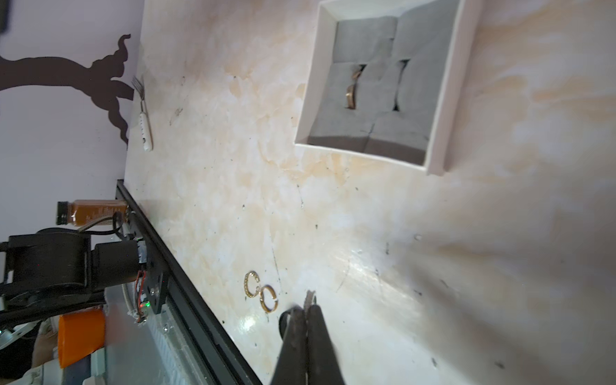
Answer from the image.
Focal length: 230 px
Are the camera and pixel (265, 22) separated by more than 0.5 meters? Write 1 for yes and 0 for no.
0

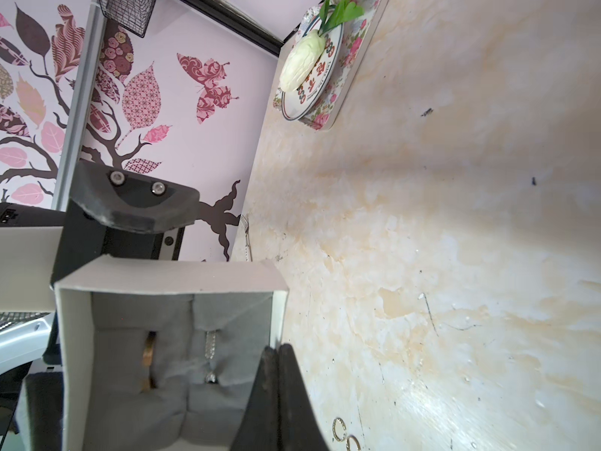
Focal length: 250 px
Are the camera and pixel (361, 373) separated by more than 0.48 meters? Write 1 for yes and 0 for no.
0

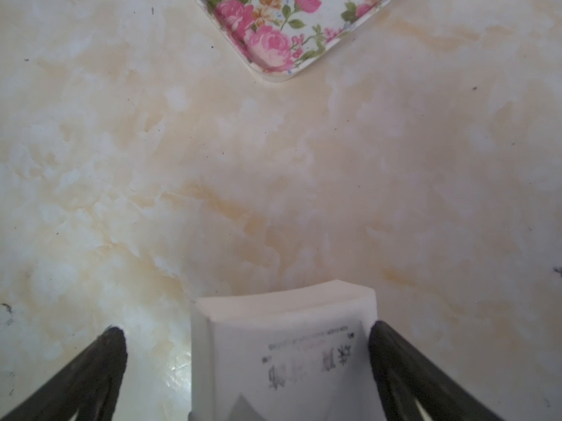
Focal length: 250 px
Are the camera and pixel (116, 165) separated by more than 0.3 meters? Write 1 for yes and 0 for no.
0

